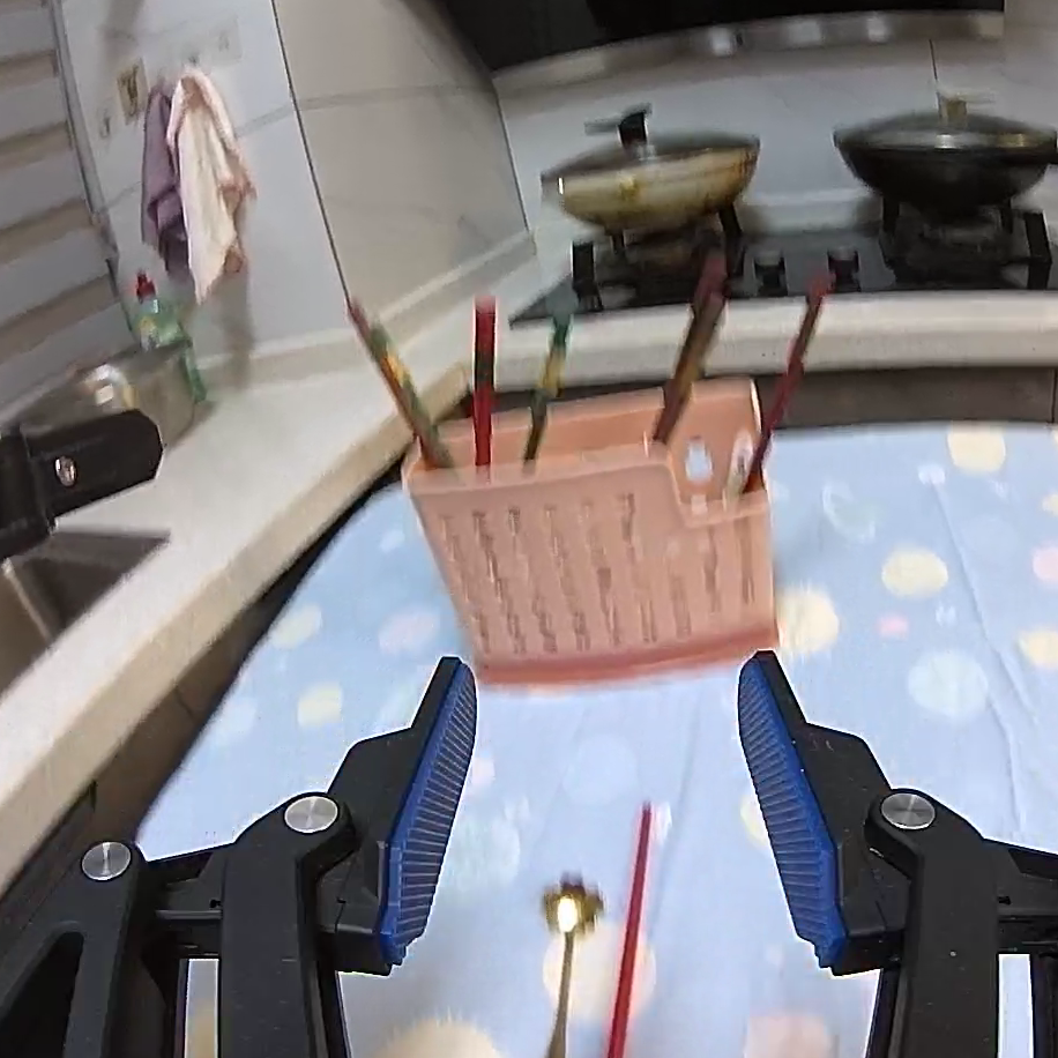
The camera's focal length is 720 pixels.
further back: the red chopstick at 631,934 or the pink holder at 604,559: pink holder
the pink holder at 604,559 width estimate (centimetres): 17.8
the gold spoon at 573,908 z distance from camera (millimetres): 273
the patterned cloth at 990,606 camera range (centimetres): 39.2
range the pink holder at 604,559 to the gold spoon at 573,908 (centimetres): 17.4
